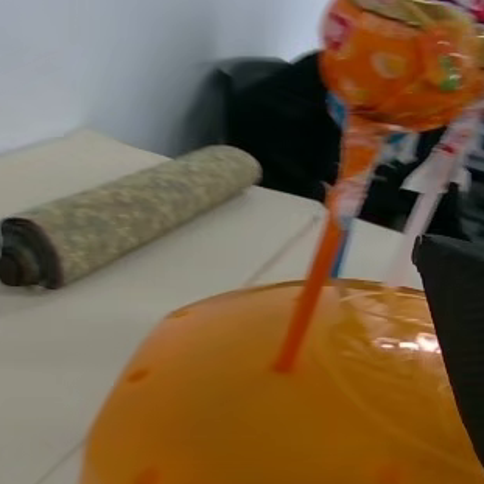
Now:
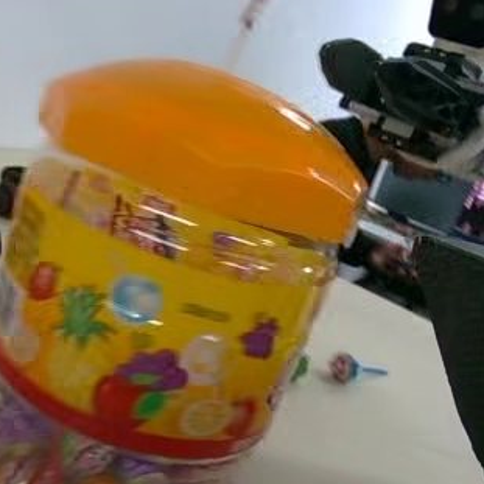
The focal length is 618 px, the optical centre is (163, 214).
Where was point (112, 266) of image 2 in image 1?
out of view
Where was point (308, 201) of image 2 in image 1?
out of view
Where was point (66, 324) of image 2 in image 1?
out of view
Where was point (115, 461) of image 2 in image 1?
out of view
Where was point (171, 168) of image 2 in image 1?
out of view
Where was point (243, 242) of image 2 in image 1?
out of view
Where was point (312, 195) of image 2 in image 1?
out of view
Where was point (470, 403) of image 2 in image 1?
on the gripper
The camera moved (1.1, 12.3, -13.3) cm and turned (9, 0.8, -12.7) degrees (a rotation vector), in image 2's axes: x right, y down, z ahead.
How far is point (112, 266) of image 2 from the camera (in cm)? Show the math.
Same point in image 1: out of view, so can't triangulate
Depth by eye ≈ 19.6 cm
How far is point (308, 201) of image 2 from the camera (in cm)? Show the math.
Same point in image 1: out of view, so can't triangulate
Depth by eye ≈ 19.5 cm
